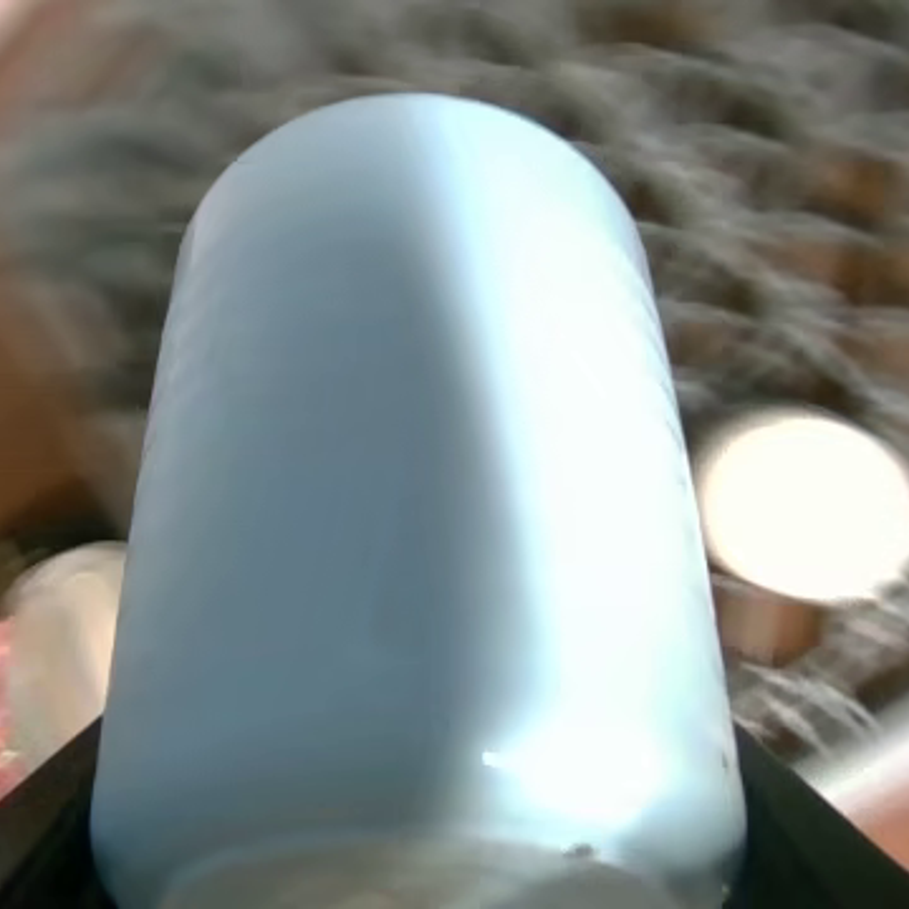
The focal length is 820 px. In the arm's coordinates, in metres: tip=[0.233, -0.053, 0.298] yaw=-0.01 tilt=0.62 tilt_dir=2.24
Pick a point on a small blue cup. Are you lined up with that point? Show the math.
Small blue cup: at (412, 481)
Spot straight below the gripper: (389, 752)
Gap right in the image ≈ 0.010 m
Gap up in the image ≈ 0.031 m
Image right, in the arm's axes = (cos(yaw), sin(yaw)) = (cos(-0.01), sin(-0.01)) = (1.000, -0.010)
Image up, in the arm's axes = (-sin(yaw), cos(yaw)) = (0.010, 1.000)
Move = gap right * image right + gap up * image up = 0.010 * (1.000, -0.010) + 0.031 * (0.010, 1.000) = (0.010, 0.031) m
Target = tip + move = (0.233, -0.053) + (0.010, 0.031) = (0.243, -0.022) m
Length of the move = sqrt(0.010^2 + 0.031^2) = 0.033 m
Lined up (within 0.02 m)? 0.033 >= 0.02, so no
